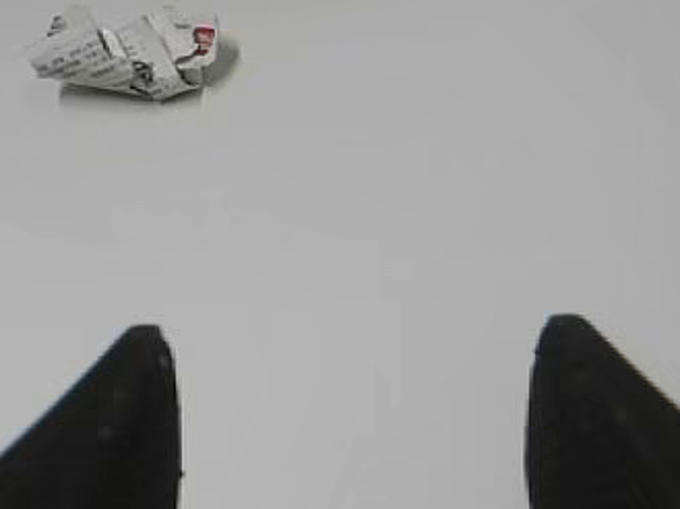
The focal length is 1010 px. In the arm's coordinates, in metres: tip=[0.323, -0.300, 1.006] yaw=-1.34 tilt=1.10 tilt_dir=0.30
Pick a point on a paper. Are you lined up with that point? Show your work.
Paper: pixel (129, 52)
Where the gripper would land if lowered straight down: below the image
Gap right in the image ≈ -0.115 m
Gap up in the image ≈ 0.262 m
Image right, in the arm's axes = (cos(yaw), sin(yaw)) = (cos(-1.34), sin(-1.34)) = (0.229, -0.973)
Image up, in the arm's axes = (-sin(yaw), cos(yaw)) = (0.973, 0.229)
Move = gap right × image right + gap up × image up = -0.115 × (0.229, -0.973) + 0.262 × (0.973, 0.229) = (0.229, 0.172) m
New position = tip + move = (0.323, -0.300) + (0.229, 0.172) = (0.552, -0.128) m
Length of the move = √(0.229² + 0.172²) = 0.286 m
Lined up (within 0.02 m)? 0.286 ≥ 0.02, so no
